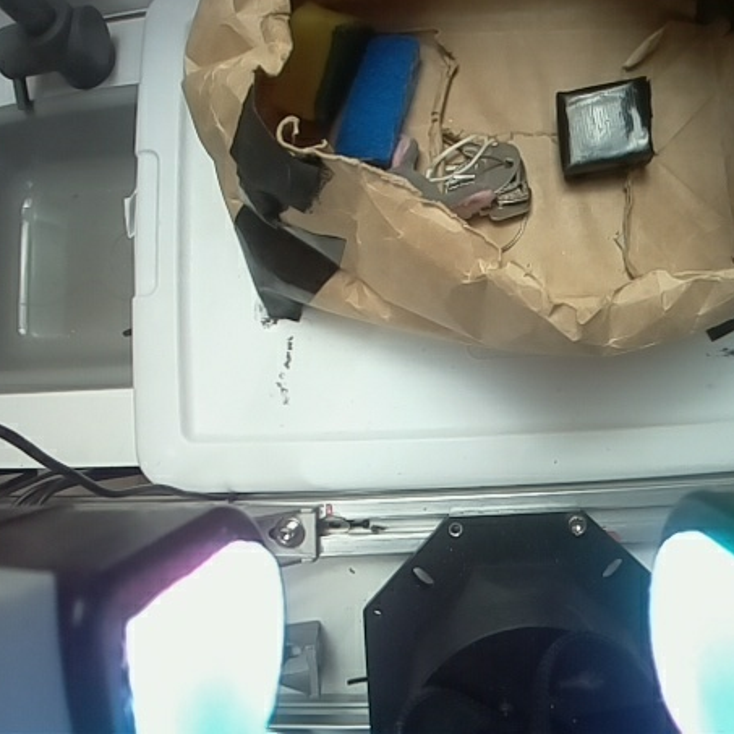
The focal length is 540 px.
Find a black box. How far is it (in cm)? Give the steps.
Pixel: (605, 128)
Edge pixels: (558, 137), (651, 118)
Apparent size = sqrt((651 - 558)**2 + (137 - 118)**2) = 95 px
Physical size ~ 4.7 cm
Depth = focal length * physical size / apparent size = 540 * 4.7 / 95 = 26.7 cm
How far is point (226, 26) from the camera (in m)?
0.177
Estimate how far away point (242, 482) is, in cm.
27.9
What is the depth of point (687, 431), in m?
0.276
